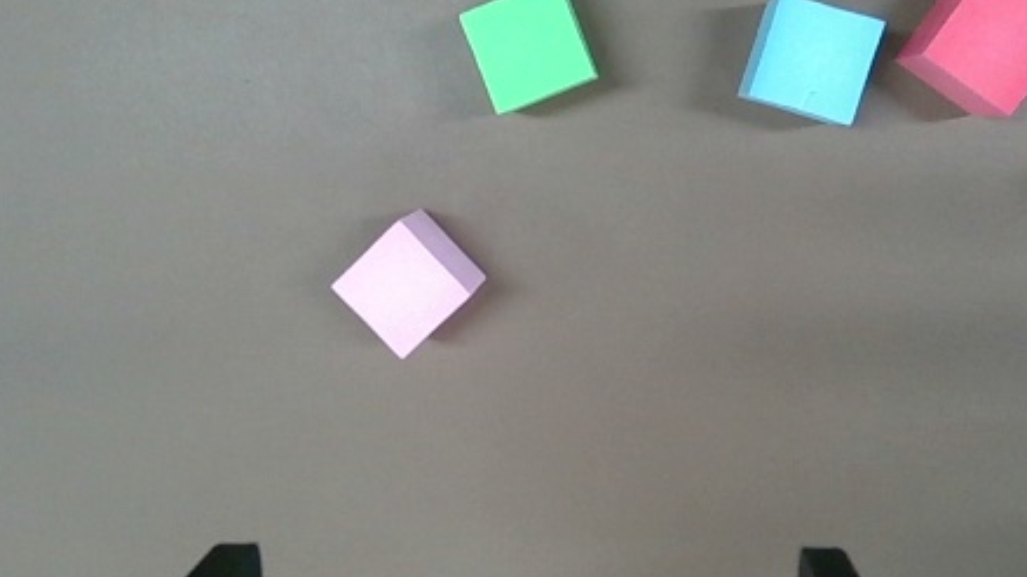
Q: Which arrow key, right or left, moves a cursor on this image from the pink cube located at (988, 41) toward the blue block located at (817, 48)?
A. left
B. right
A: A. left
Q: Would shifting the pink cube located at (988, 41) a little to the left in the picture bring it closer to the blue block located at (817, 48) there?
A. yes
B. no
A: A. yes
